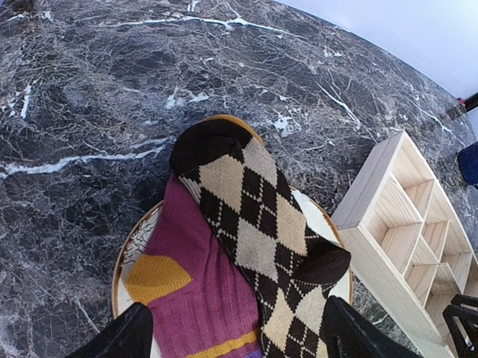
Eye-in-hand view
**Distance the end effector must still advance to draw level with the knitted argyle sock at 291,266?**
around 87 millimetres

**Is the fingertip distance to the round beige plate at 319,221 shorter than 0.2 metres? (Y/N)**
Y

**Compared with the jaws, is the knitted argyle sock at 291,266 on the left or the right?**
right

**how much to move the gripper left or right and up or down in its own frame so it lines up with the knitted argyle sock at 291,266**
right 45 millimetres, then down 58 millimetres

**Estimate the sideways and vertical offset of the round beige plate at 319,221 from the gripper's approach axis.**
right 73 millimetres, then down 36 millimetres

